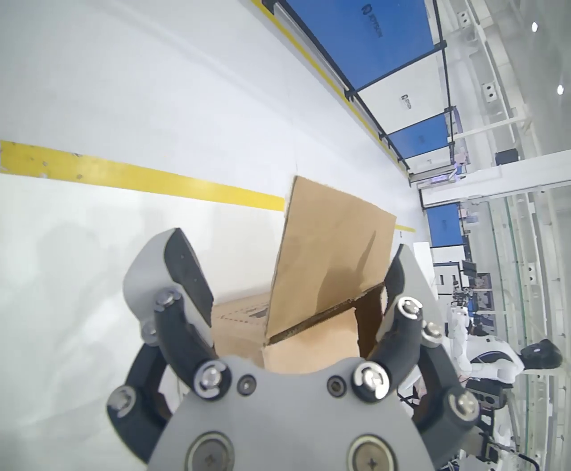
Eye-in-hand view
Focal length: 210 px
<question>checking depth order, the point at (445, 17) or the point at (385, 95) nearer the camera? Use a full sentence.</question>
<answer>Between the point at (445, 17) and the point at (385, 95), the one that comes first in depth is the point at (385, 95).</answer>
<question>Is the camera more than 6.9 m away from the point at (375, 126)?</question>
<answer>no</answer>
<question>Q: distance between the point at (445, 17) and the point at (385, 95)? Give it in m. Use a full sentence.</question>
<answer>The direct distance between the point at (445, 17) and the point at (385, 95) works out to 3.45 m.</answer>
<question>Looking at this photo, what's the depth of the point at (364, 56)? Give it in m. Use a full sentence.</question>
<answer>The camera is separated from the point at (364, 56) by 2.13 m.</answer>
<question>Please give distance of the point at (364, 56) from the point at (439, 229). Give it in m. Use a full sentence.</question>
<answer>The estimated distance from the point at (439, 229) to the point at (364, 56) is 4.78 m.</answer>
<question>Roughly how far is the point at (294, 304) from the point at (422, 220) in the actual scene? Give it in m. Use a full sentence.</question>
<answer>The distance of the point at (294, 304) from the point at (422, 220) is about 6.21 m.</answer>
